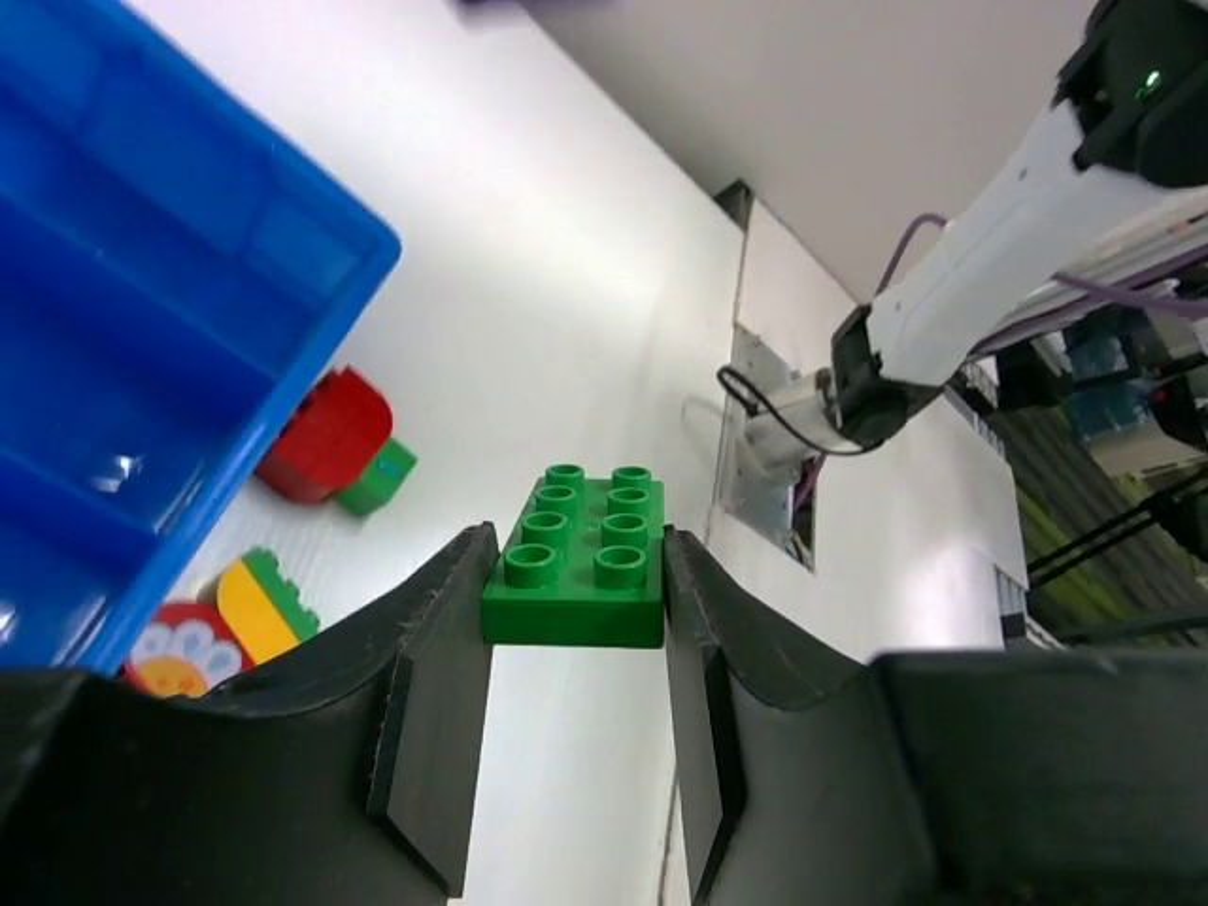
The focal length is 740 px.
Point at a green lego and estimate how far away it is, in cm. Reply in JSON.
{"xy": [384, 476], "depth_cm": 36.9}
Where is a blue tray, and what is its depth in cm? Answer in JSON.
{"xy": [191, 268], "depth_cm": 36.4}
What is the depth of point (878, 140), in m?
0.722
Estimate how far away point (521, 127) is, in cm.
58.7
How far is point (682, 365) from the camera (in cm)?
62.8
